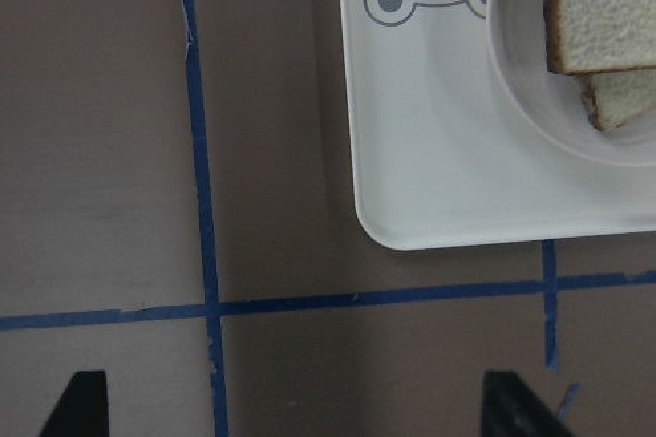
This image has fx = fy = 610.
Along the approach vector, what's the offset from the TCP to the plate located at x=545, y=96?
A. 27.9 centimeters
B. 15.4 centimeters
Answer: A.
I want to touch the bread located at x=618, y=97. How should I move, in my own frame?
A. 24.7 centimeters to the right, then 7.6 centimeters up, then 27.2 centimeters forward
B. 24.7 centimeters to the left, then 7.6 centimeters down, then 27.2 centimeters forward
C. 24.7 centimeters to the left, then 7.6 centimeters up, then 27.2 centimeters forward
D. 24.7 centimeters to the right, then 7.6 centimeters down, then 27.2 centimeters forward
Answer: A.
Please report the left/right offset of the plate located at x=545, y=96 from the gripper.
A. 20.0 centimeters to the left
B. 20.0 centimeters to the right
Answer: B.
how far up or down should you move the gripper, in its own frame, to line up on the plate located at x=545, y=96?
A. 7.7 centimeters down
B. 7.7 centimeters up
Answer: B.
